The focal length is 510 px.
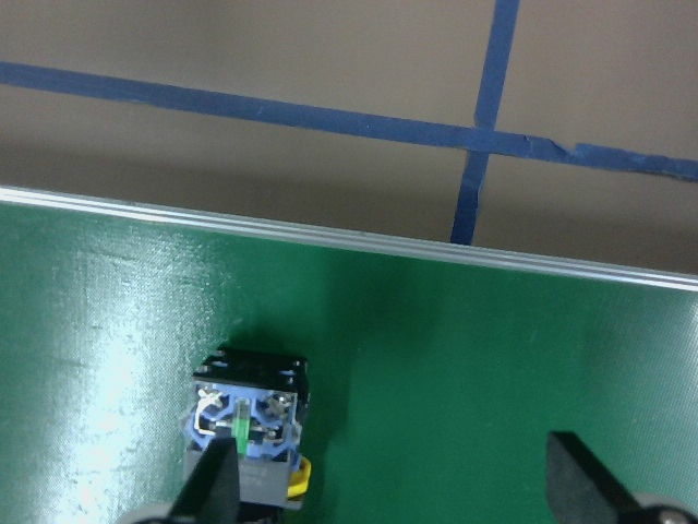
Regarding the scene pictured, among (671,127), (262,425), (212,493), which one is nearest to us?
(212,493)

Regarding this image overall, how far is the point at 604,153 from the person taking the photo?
0.748 ft

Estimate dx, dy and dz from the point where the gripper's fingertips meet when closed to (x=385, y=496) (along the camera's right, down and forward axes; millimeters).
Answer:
(1, 29, 27)

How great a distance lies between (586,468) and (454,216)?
135 millimetres

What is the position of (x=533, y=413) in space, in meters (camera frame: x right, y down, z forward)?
(0.065, 0.053, 0.179)

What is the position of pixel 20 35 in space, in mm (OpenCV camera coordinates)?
(-149, -102, 226)

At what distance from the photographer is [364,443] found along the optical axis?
184 millimetres

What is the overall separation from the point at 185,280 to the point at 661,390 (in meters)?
0.169

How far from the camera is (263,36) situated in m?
0.223

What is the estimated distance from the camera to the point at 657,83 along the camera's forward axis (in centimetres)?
22.1

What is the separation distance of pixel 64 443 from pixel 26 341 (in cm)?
4.1

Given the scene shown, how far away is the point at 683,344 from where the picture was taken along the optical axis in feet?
0.564

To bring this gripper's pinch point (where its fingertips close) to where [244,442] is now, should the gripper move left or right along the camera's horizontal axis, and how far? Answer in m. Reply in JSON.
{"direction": "left", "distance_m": 0.045}

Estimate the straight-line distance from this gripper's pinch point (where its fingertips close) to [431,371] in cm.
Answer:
3.1

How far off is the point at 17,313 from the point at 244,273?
0.274 ft

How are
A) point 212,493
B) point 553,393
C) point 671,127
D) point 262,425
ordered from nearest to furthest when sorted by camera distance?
point 212,493 < point 262,425 < point 553,393 < point 671,127

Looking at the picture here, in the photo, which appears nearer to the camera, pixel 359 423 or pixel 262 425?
pixel 262 425

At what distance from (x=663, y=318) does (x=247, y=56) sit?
0.641 ft

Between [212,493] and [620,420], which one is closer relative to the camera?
[212,493]

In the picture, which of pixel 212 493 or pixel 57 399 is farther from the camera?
pixel 57 399

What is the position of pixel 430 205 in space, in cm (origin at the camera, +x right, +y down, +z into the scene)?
(3.7, -2.6, 23.5)

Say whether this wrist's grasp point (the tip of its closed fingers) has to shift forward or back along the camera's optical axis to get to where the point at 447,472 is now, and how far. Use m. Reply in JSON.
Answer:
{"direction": "forward", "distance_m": 0.025}

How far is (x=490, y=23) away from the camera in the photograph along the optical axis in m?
0.219

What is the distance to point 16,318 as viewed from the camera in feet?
0.590

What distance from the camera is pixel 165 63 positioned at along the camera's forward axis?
0.227 meters

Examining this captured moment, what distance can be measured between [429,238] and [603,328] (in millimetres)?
90

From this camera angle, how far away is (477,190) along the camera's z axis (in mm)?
233
